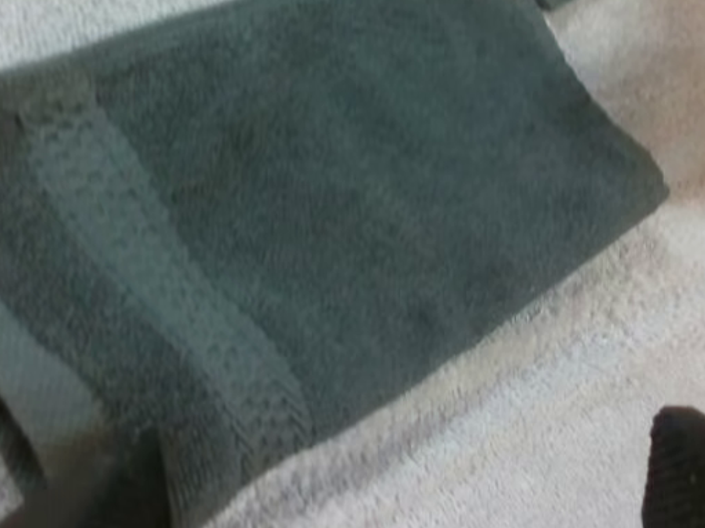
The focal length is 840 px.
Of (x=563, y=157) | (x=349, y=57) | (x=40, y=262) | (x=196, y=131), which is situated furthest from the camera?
(x=563, y=157)

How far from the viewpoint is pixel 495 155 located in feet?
1.119

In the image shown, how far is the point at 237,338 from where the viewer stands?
251 millimetres

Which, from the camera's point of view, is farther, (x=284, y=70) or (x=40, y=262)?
(x=284, y=70)

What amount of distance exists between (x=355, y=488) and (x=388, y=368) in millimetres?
40

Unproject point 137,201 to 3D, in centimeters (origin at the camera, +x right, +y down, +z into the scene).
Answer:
(-6.2, -1.8, 24.6)

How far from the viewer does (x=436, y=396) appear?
0.976 ft

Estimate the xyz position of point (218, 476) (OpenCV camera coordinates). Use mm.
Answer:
(-38, 60, 238)

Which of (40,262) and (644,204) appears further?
(644,204)

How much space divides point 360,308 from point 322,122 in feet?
0.222

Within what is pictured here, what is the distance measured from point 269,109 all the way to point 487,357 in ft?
0.398

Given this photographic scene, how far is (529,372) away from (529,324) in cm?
1.9

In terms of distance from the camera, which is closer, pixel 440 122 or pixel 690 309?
pixel 440 122

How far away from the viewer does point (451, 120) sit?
0.333 metres

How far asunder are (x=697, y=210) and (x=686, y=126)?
45 millimetres

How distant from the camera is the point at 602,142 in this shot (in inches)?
14.96

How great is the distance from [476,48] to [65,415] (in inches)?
8.75

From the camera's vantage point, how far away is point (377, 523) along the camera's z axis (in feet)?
0.890

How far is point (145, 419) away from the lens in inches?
9.05

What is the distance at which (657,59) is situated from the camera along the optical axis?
1.391 feet

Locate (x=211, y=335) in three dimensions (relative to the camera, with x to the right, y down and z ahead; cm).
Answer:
(-4.1, 2.1, 24.7)

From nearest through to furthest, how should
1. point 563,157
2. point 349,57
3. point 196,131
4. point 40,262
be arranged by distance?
1. point 40,262
2. point 196,131
3. point 349,57
4. point 563,157

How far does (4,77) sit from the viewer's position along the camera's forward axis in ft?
0.781
